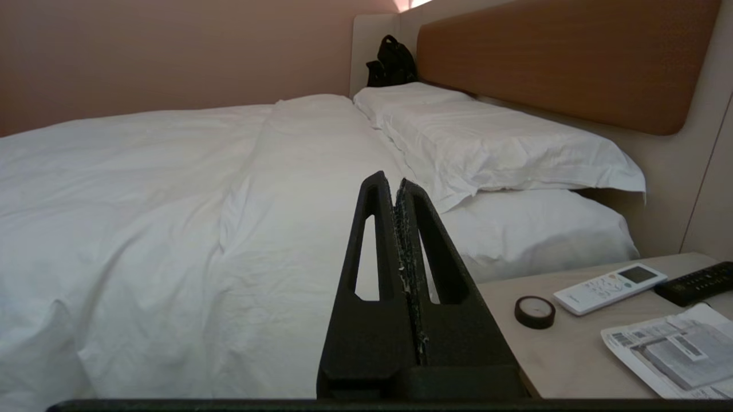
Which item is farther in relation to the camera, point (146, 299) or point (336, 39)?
point (336, 39)

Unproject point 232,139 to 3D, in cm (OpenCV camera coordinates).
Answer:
(-47.5, -23.4, 128.4)

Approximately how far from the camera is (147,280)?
594 mm

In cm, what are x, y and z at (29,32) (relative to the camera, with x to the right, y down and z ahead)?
(-215.2, -110.2, 234.0)

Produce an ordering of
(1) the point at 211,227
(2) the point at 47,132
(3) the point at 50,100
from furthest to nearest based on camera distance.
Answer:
(3) the point at 50,100
(2) the point at 47,132
(1) the point at 211,227

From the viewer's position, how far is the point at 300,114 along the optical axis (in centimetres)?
152.9

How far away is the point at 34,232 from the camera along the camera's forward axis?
25.79 inches

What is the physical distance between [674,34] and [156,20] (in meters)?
2.804

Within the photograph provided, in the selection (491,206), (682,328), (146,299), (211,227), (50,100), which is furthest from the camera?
(50,100)

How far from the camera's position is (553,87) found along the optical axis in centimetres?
101.3

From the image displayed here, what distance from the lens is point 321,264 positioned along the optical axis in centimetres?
58.0

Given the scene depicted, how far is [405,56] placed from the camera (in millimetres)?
2304

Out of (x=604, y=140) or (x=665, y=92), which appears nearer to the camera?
(x=665, y=92)

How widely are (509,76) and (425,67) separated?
2.935 ft

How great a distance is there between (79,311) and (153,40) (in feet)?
8.268

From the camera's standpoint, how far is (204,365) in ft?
1.908

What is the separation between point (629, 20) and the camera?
0.764 m

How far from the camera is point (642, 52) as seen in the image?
0.741 metres

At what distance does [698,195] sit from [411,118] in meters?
0.716

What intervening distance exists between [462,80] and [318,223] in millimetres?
1243

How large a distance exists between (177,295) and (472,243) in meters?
0.505

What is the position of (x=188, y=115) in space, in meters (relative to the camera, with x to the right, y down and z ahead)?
(-0.912, -0.458, 1.859)

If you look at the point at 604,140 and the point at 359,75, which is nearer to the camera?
the point at 604,140
